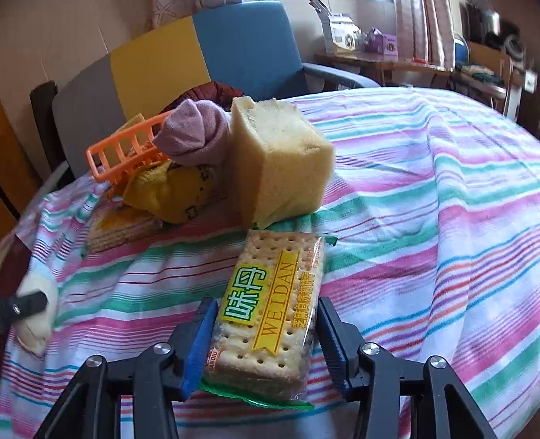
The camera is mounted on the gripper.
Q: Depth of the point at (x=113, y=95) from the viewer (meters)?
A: 0.726 m.
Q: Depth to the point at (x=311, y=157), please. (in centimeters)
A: 14.9 cm.
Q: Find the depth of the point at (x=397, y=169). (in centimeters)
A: 20.6 cm.
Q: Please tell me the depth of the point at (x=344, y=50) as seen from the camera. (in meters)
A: 0.939 m.
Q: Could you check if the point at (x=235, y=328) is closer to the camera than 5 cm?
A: No.
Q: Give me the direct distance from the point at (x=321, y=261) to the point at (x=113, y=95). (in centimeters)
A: 104.5 cm.
